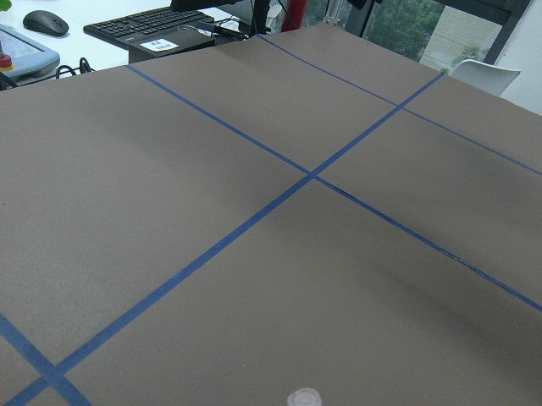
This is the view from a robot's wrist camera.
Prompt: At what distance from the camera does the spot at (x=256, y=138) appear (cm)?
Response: Roughly 61.0cm.

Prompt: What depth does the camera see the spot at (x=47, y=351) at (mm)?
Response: Roughly 296mm.

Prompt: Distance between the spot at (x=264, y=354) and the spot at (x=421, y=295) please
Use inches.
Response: Roughly 7.8in.

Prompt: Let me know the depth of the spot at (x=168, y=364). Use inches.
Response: Roughly 12.2in.

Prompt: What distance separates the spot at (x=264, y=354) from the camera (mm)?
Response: Roughly 336mm.

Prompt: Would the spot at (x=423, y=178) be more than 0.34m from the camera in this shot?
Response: Yes.

